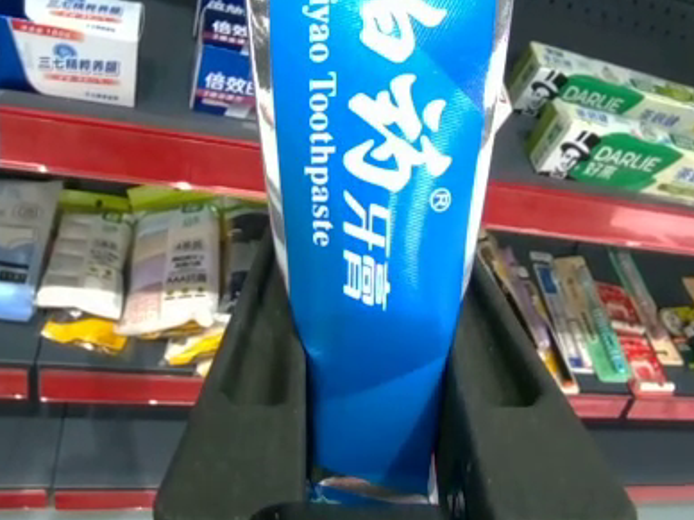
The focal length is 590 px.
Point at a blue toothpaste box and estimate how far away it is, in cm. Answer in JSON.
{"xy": [224, 97], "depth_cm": 40.3}
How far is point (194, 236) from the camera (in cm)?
77.5
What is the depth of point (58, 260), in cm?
74.2
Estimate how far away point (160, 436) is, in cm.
107.8
